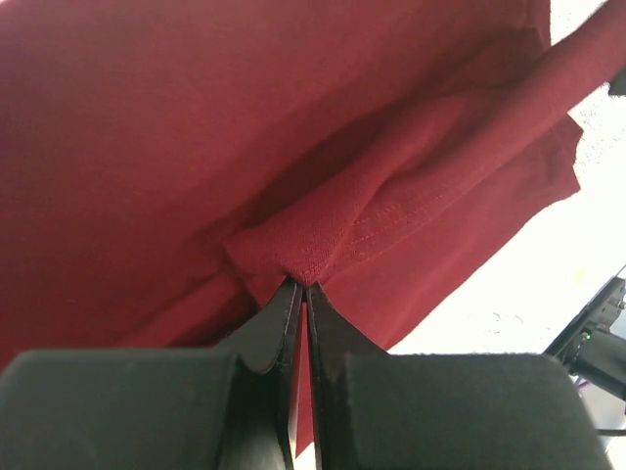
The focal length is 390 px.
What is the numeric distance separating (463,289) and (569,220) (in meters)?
0.148

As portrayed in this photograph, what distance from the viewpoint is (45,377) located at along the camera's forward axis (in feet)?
0.106

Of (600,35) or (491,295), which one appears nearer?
(600,35)

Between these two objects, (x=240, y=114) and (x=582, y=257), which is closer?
(x=240, y=114)

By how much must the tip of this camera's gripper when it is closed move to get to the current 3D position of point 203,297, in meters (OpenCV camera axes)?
(-0.041, 0.006, 0.010)

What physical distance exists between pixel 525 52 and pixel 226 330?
0.223 meters

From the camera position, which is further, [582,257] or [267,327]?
[582,257]

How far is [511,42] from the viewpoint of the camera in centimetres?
21.3

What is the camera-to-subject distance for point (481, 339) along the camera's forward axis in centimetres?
32.7

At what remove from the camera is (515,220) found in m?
0.283

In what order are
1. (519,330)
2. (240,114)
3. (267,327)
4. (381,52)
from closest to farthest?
(267,327) → (240,114) → (381,52) → (519,330)

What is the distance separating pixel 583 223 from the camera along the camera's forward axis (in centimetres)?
36.5

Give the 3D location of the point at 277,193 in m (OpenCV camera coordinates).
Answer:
(-0.012, -0.020, 0.167)

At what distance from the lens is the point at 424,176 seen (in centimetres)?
17.8

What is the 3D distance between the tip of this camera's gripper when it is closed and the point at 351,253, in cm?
4.2

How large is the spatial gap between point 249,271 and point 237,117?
62mm

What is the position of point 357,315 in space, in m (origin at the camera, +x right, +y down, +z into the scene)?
(0.030, 0.044, 0.221)

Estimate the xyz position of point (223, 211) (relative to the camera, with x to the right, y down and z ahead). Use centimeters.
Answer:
(-3.3, -1.1, 15.7)

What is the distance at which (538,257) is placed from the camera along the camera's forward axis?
336 mm

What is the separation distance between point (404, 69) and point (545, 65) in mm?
60

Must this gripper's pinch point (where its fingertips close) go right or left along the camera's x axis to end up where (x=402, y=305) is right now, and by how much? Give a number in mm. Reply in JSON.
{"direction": "right", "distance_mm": 62}

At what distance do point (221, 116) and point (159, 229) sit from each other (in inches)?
1.93

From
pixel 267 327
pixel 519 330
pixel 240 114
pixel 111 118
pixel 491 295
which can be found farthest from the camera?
pixel 519 330

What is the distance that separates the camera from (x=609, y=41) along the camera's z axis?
0.154m

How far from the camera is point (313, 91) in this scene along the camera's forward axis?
0.539 feet

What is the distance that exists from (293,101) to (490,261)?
213 millimetres

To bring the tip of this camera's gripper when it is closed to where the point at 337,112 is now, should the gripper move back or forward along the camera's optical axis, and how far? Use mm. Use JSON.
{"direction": "forward", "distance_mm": 25}
